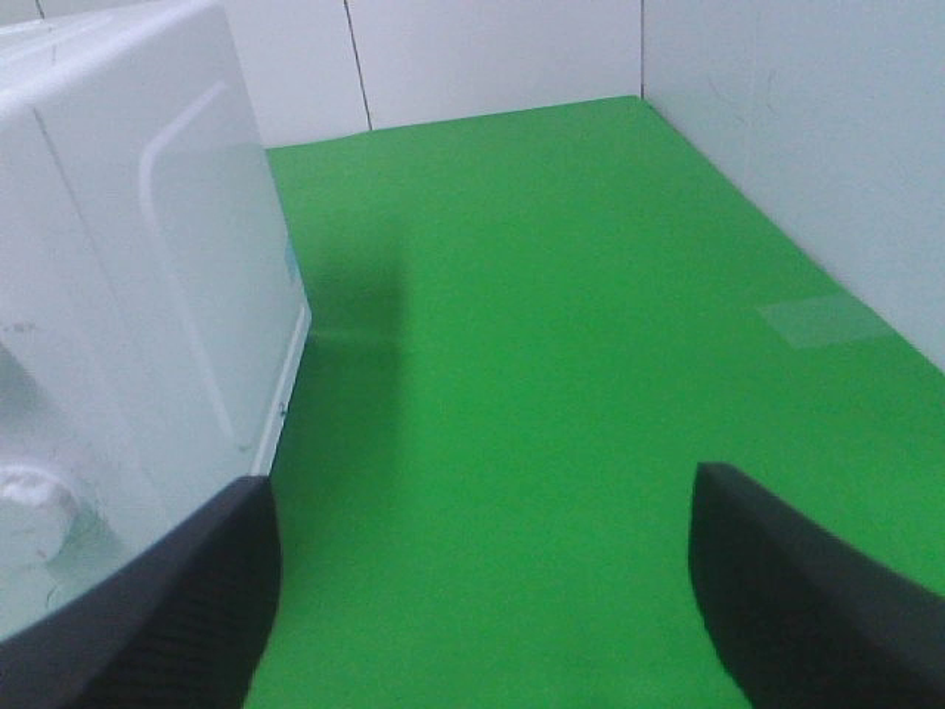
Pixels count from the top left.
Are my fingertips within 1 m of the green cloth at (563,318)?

Yes

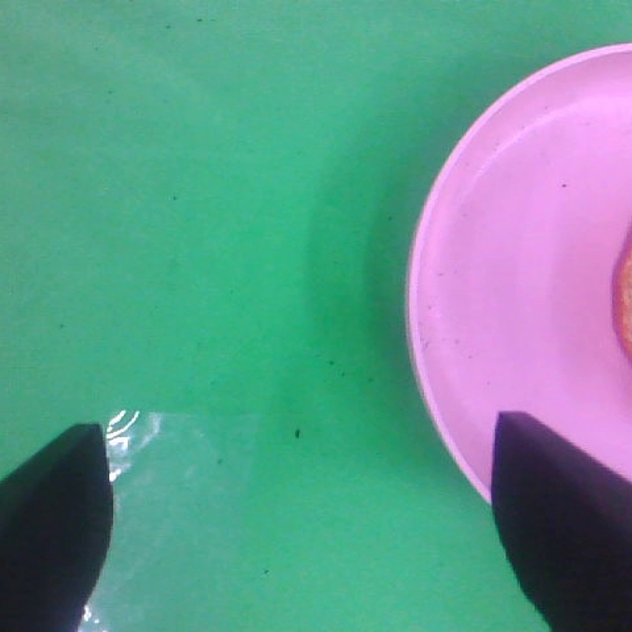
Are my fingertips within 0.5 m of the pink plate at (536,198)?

Yes

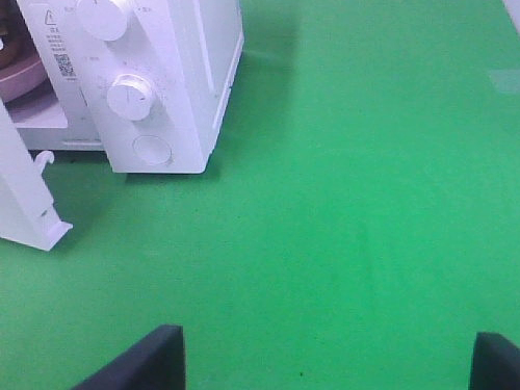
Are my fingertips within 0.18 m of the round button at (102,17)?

No

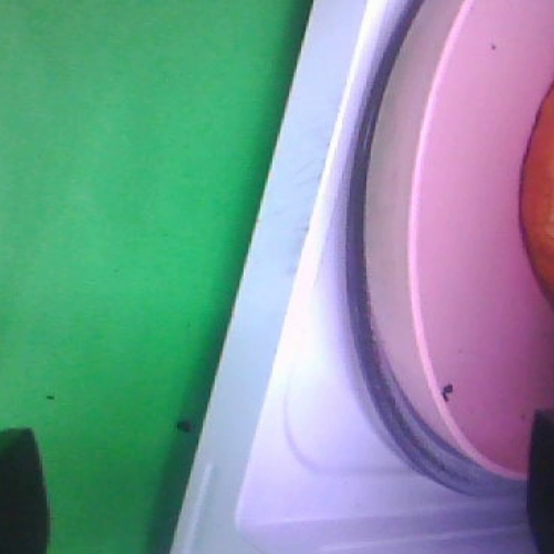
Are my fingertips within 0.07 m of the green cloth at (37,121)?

No

